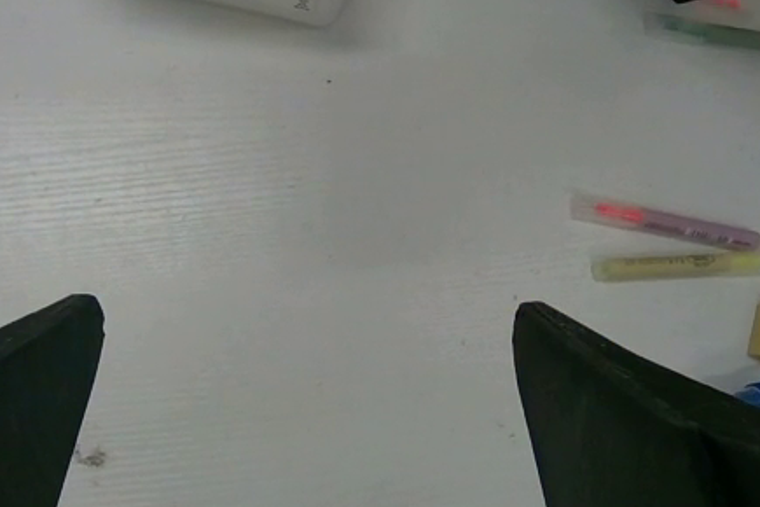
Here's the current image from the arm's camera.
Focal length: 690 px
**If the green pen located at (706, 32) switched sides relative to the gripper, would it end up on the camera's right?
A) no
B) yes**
A) no

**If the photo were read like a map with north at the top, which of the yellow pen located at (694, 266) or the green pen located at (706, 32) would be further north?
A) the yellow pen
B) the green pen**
B) the green pen

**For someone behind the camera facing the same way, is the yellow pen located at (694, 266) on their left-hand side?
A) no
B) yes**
A) no

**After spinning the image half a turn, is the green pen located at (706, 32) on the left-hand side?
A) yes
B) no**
A) yes

